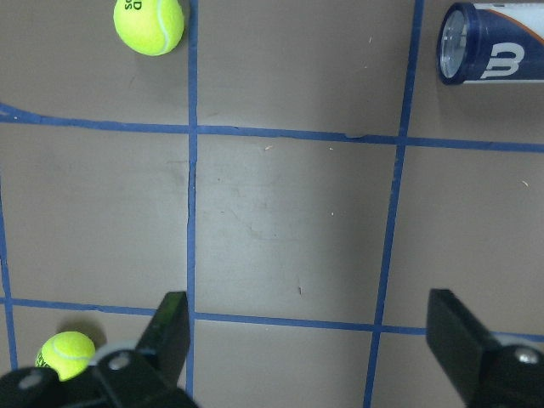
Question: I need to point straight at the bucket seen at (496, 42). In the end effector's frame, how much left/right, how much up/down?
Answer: Shift 181 mm right and 139 mm up.

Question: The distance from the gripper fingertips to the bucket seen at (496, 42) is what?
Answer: 329 mm away.

